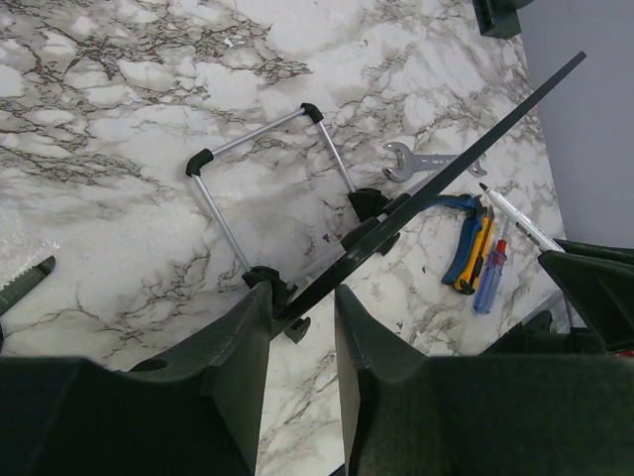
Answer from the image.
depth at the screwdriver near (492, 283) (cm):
53.1
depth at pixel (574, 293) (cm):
27.7
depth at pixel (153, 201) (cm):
28.2
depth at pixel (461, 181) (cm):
54.0
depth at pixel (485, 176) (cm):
58.3
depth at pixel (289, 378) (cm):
33.6
